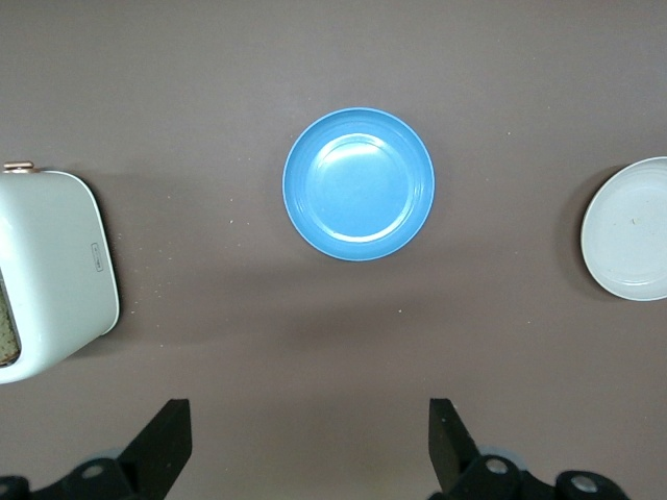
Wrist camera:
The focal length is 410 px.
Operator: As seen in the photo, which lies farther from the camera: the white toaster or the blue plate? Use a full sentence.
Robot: Of the white toaster and the blue plate, the camera is farther from the blue plate.
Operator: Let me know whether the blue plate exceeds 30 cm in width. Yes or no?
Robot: No.
